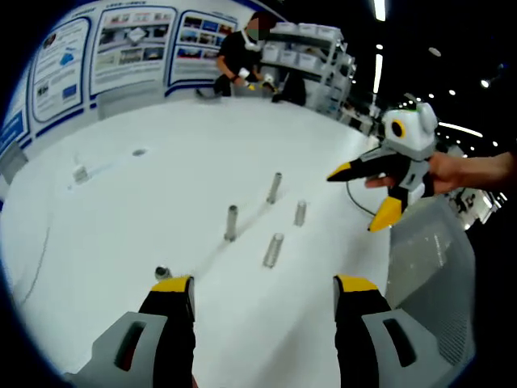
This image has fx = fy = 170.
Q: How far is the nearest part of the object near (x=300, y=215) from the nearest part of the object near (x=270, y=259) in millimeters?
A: 39
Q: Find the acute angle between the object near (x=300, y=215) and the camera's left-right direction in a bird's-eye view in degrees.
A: 75
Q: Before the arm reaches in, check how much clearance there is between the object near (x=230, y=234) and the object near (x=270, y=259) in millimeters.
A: 46
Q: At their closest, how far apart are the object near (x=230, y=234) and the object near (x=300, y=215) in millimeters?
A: 102
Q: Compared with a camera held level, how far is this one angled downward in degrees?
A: 38
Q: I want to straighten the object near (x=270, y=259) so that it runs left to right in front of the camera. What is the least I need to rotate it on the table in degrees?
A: 71
